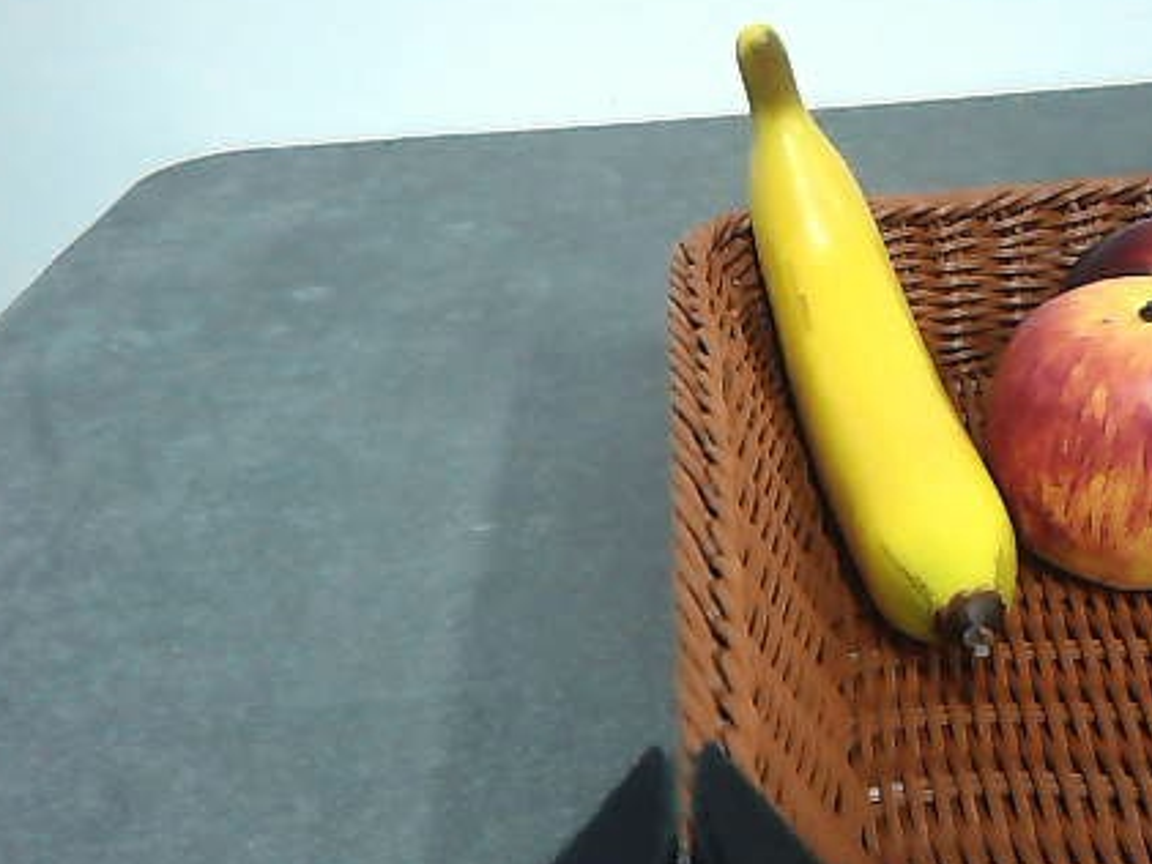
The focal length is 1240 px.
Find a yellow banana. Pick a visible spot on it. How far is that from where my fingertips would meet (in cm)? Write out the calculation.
Where the fingertips would meet: pixel (695, 783), depth ≈ 12.3 cm
Yellow banana: pixel (912, 490), depth ≈ 28.1 cm
Ahead = object depth − fingertip depth = 28.1 − 12.3 = 15.8 cm
Right of the fingertips ≈ 5.0 cm
Down from the fingertips ≈ -2.8 cm
Total distance = √(ahead² + right² + down²) = √(15.8² + 5.0² + (-2.8)²) = 16.8 cm
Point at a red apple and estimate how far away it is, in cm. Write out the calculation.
Location: (1142, 389)
Edges: (1138, 277), (1138, 589)
Span in pixels = 589 − 277 = 312 px
Real span ≈ 7.5 cm
Distance from the camera = focal length × real span / span in pixels = 1240 × 7.5 / 312 = 29.8 cm
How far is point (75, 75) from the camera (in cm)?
67.1
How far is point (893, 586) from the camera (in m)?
0.275
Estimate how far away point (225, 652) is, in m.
0.324
